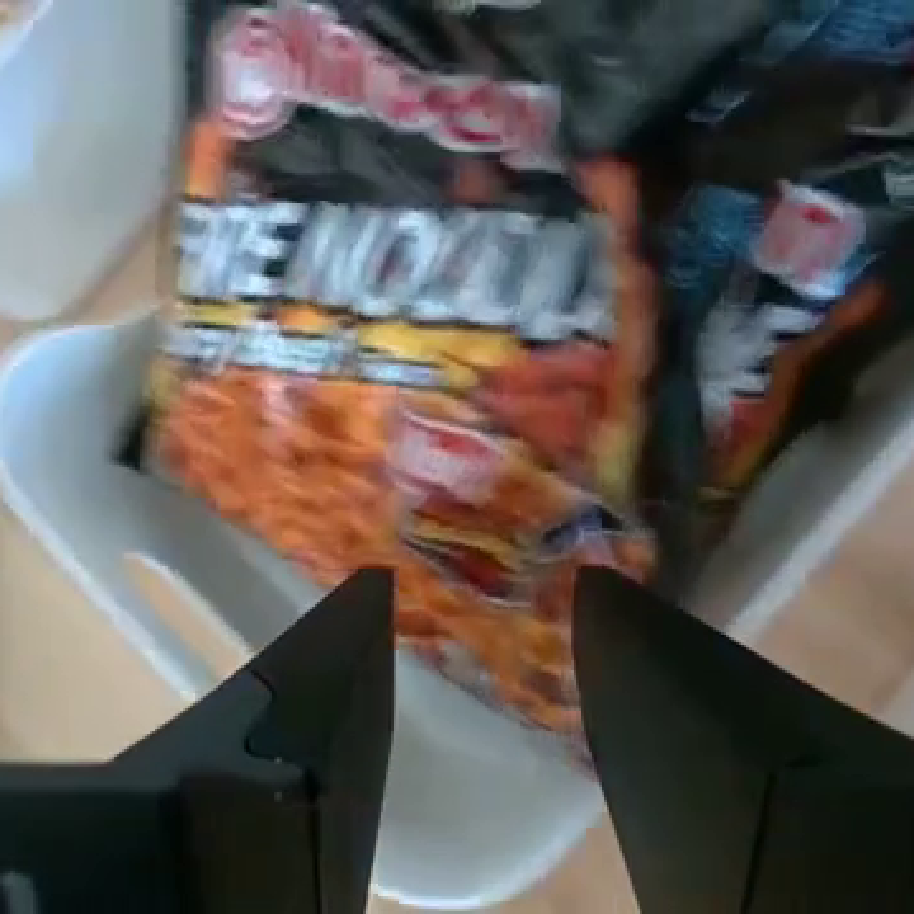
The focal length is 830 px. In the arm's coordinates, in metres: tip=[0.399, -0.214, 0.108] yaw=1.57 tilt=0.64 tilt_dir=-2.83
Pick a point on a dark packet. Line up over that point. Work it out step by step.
Dark packet: pixel (399, 331)
Going straight down, the gripper lands at: (512, 616)
Gap right in the picture ≈ -0.016 m
Gap up in the picture ≈ 0.045 m
Picture right, in the arm's axes = (cos(yaw), sin(yaw)) = (cos(1.57), sin(1.57)) = (0.001, 1.000)
Picture up, in the arm's axes = (-sin(yaw), cos(yaw)) = (-1.000, 0.001)
Move = gap right · picture right + gap up · picture up = -0.016 · (0.001, 1.000) + 0.045 · (-1.000, 0.001) = (-0.045, -0.016) m
New position = tip + move = (0.399, -0.214) + (-0.045, -0.016) = (0.354, -0.230) m
Length of the move = √((-0.045)² + (-0.016)²) = 0.048 m
Already lined up (within 0.02 m)? 0.048 ≥ 0.02, so no
